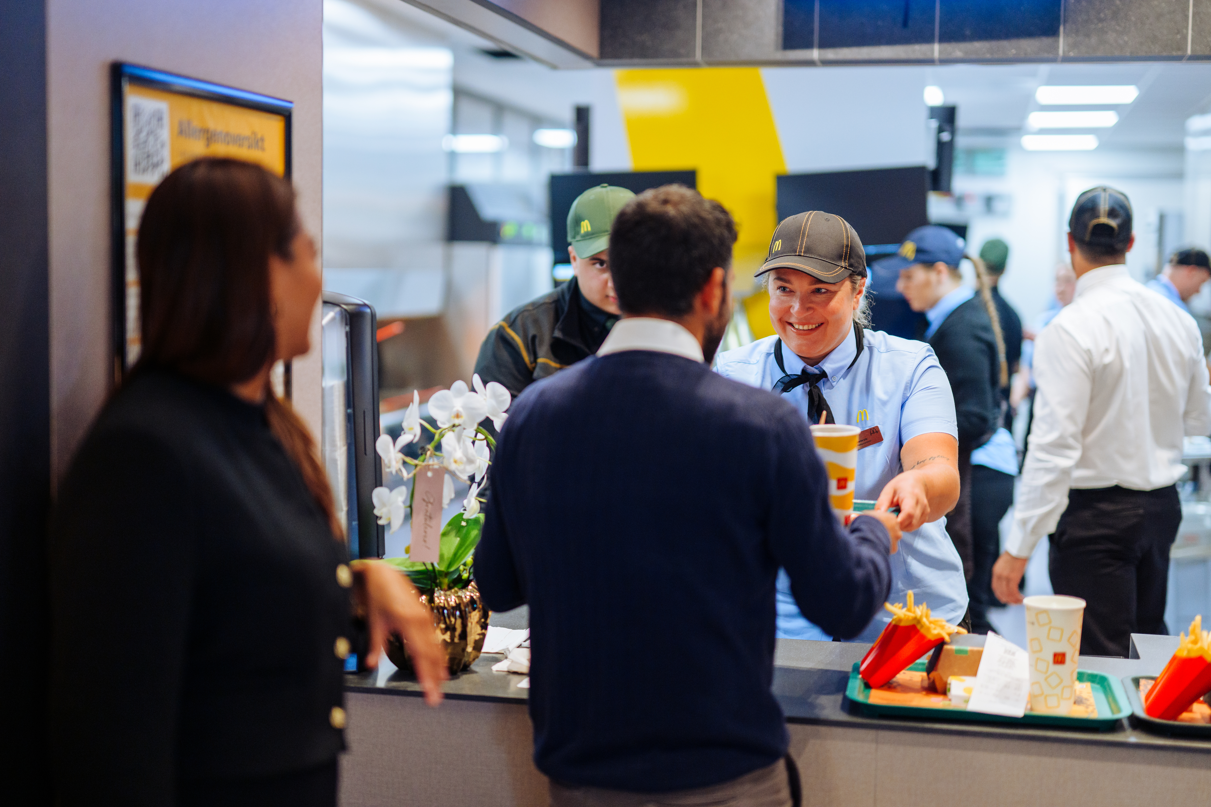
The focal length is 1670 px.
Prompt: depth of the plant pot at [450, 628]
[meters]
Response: That's 2.7 meters.

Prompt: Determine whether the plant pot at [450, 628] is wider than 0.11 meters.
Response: Yes

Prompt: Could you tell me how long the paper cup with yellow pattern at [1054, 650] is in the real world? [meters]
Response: It's about 0.2 meters long.

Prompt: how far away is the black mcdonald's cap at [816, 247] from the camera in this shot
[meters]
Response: The camera is 3.0 meters from the black mcdonald's cap at [816, 247].

